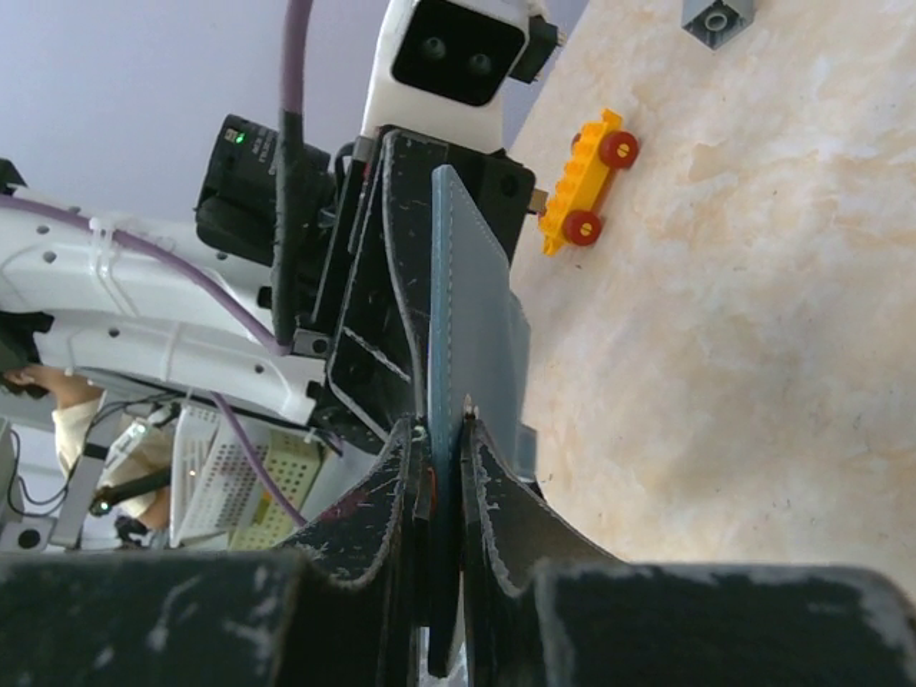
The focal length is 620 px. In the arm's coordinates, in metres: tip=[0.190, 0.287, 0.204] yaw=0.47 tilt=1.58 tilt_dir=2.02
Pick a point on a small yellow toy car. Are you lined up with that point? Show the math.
Small yellow toy car: pixel (604, 143)
Going straight down, the gripper lands at: (900, 585)
Gap right in the picture: about -0.045 m
Gap up in the picture: about 0.340 m
Picture right, in the arm's axes = (cos(yaw), sin(yaw)) = (cos(0.47), sin(0.47)) = (0.892, 0.453)
Picture up, in the arm's axes = (-sin(yaw), cos(yaw)) = (-0.453, 0.892)
Move = gap right * picture right + gap up * picture up = -0.045 * (0.892, 0.453) + 0.340 * (-0.453, 0.892) = (-0.194, 0.283) m
New position = tip + move = (0.190, 0.287) + (-0.194, 0.283) = (-0.004, 0.570) m
Distance to move = sqrt((-0.194)^2 + 0.283^2) = 0.343 m
Lined up (within 0.02 m)? 0.343 >= 0.02, so no
